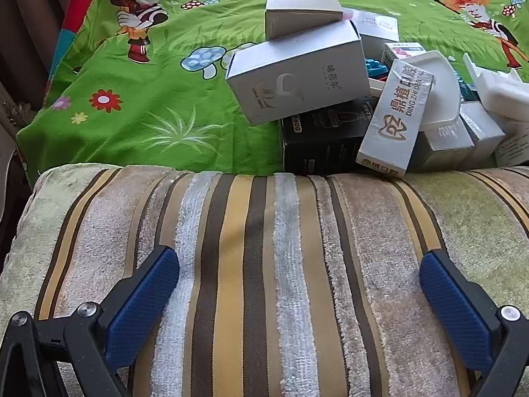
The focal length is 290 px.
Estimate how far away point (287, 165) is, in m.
0.193
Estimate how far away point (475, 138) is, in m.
0.183
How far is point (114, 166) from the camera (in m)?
0.162
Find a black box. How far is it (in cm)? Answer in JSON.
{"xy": [321, 140], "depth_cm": 18.1}
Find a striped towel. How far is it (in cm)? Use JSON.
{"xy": [298, 333], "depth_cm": 8.6}
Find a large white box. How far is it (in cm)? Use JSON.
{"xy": [316, 69], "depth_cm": 16.2}
